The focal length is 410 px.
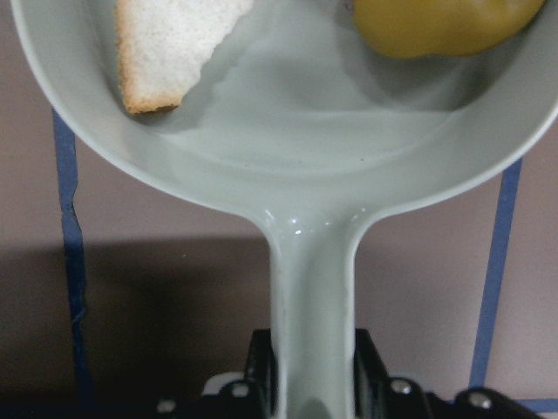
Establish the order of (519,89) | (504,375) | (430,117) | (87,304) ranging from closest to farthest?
(519,89) → (430,117) → (87,304) → (504,375)

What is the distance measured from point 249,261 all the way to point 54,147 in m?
0.12

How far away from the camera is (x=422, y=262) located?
0.23 m

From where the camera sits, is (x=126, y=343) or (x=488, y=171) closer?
(x=488, y=171)

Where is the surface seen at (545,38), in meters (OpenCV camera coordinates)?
(0.105, -0.068, 0.160)

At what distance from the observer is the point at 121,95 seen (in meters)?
0.17

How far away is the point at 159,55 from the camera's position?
0.17m

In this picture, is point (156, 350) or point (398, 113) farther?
point (156, 350)

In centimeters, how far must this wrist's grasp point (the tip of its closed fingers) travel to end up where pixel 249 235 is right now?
8.3

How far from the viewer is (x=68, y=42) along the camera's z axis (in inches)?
6.07

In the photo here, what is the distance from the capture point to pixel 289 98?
0.625 feet

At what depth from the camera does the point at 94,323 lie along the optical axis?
23.2cm

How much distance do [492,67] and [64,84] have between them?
0.575ft

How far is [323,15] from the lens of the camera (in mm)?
186

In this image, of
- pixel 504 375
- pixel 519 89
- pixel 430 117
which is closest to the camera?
pixel 519 89

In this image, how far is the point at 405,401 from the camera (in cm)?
10.7

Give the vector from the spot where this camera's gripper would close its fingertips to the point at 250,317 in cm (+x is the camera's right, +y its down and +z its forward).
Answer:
(-2.9, 0.5, 7.5)

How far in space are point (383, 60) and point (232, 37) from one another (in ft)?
0.23

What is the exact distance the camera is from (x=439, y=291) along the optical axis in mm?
237

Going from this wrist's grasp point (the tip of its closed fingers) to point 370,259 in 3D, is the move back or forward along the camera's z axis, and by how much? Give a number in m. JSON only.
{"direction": "forward", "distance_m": 0.071}

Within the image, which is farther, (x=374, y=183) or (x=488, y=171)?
(x=374, y=183)

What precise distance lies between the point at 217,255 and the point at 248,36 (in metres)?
0.11

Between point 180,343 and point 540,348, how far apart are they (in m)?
0.22

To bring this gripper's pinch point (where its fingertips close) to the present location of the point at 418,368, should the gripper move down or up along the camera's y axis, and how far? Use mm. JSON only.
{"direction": "down", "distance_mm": 39}

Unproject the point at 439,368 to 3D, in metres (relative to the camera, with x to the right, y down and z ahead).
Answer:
(0.097, 0.097, 0.248)

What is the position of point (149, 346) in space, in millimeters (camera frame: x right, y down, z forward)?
(-77, 80, 237)

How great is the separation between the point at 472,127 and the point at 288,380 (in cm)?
12.8
